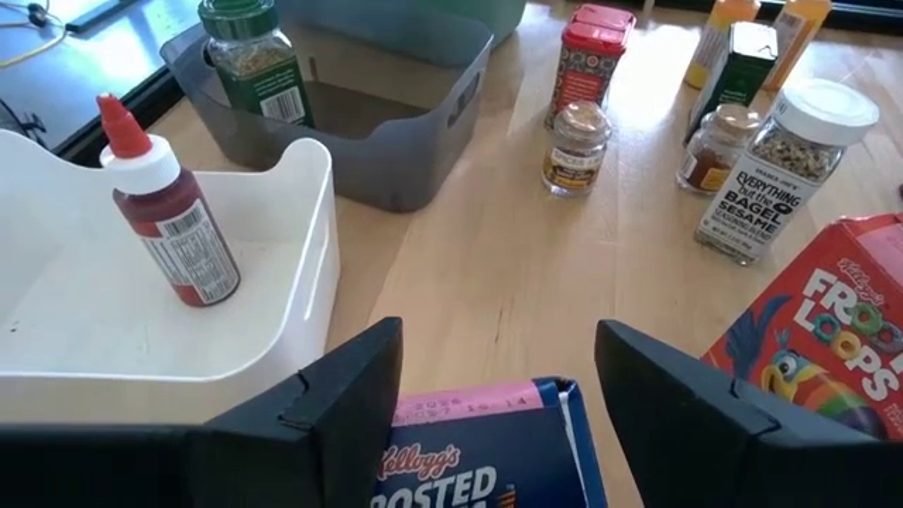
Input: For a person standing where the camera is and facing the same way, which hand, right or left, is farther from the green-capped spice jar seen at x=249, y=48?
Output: right
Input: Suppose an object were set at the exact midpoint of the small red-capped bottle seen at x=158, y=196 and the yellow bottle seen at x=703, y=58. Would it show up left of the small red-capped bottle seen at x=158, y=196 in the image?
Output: no
